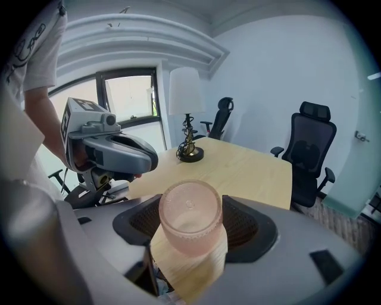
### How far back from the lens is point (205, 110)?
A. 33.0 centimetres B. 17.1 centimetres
A.

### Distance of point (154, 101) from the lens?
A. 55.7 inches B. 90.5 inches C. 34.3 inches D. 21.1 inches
A.

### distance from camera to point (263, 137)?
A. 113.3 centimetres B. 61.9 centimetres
A.

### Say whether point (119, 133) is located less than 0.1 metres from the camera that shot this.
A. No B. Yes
A.

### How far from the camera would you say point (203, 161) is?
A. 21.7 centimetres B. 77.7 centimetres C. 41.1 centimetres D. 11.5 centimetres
C.

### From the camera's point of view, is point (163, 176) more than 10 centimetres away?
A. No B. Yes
B.

